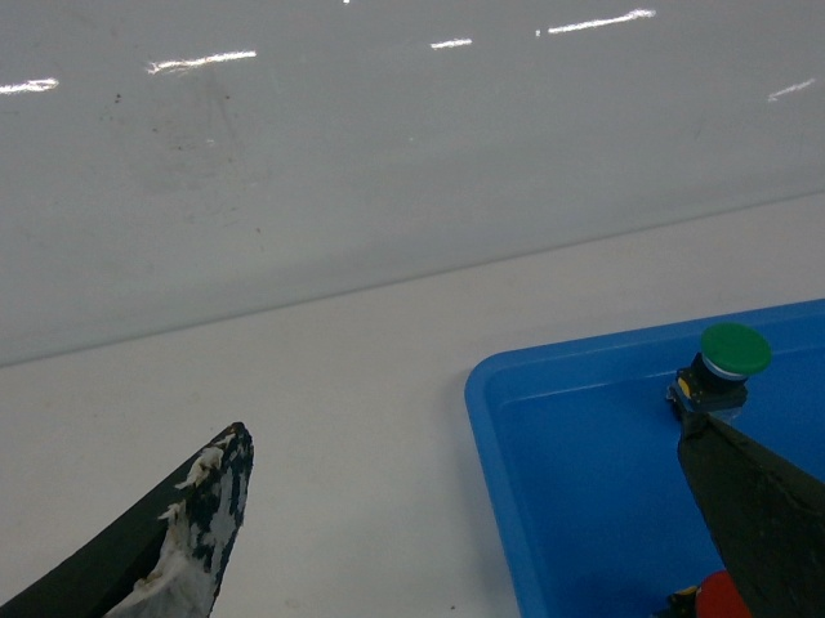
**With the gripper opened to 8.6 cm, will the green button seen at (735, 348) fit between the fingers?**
Yes.

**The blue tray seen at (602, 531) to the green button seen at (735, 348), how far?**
13.2 cm.

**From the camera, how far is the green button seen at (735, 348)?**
30.0 cm.

